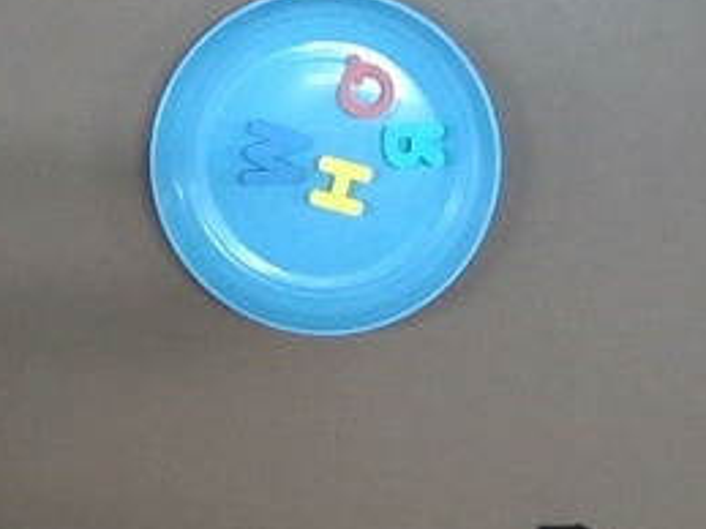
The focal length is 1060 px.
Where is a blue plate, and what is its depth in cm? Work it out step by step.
Pixel: (325, 134)
Edge pixels: (151, 160), (500, 160)
Apparent span = 500 - 151 = 349 px
Actual span: about 19.7 cm
Distance from the camera = focal length * actual span / apparent span = 1060 * 19.7 / 349 = 59.8 cm
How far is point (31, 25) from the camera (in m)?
0.614
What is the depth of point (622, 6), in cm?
60.3
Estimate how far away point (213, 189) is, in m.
0.617
